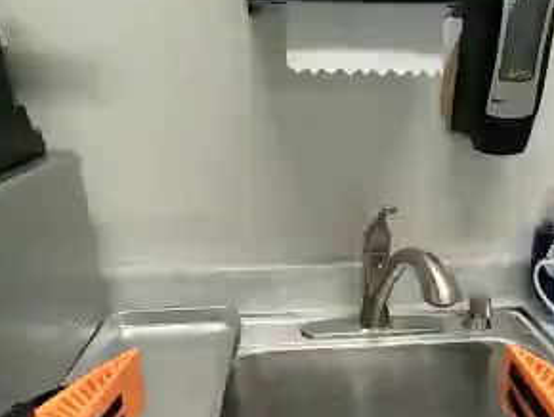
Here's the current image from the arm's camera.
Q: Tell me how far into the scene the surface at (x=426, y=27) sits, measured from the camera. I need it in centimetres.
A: 57.7 cm
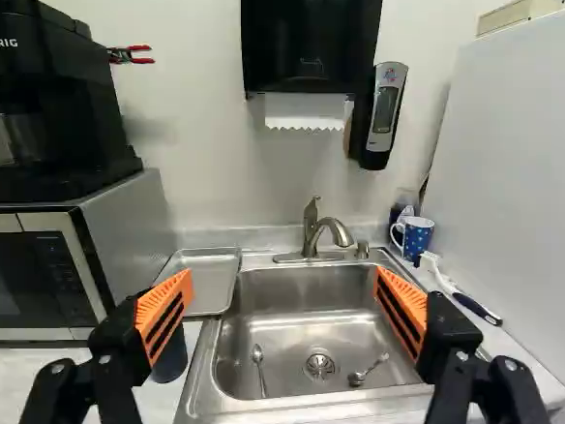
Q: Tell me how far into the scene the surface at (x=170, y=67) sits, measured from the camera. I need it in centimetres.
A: 67.9 cm
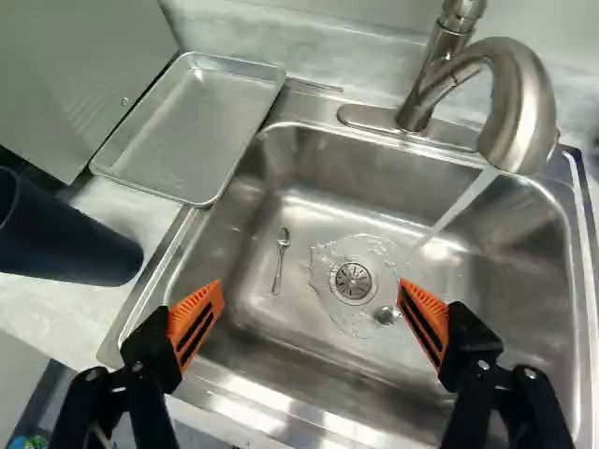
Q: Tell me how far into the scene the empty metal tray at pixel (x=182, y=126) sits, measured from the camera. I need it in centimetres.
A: 41.2 cm
